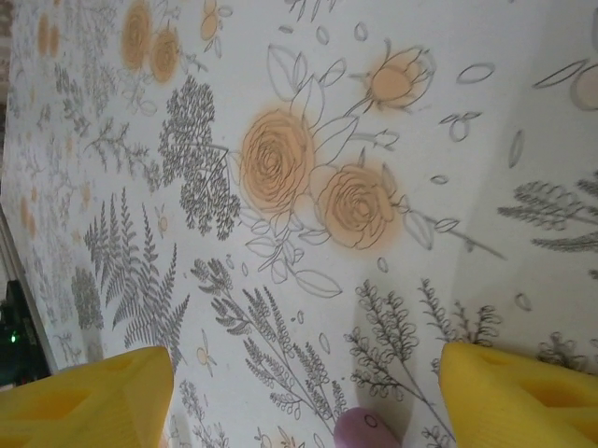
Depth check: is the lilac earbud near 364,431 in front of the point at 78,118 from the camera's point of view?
yes
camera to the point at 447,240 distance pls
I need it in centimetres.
Roughly 9.7 centimetres.
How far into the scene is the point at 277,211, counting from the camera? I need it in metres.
Estimated at 0.140 metres.
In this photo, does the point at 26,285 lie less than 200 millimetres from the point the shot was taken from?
no
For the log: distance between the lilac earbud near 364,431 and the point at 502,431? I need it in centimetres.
I get 4.9 centimetres.
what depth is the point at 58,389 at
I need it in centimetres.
I'd estimate 7.1 centimetres.
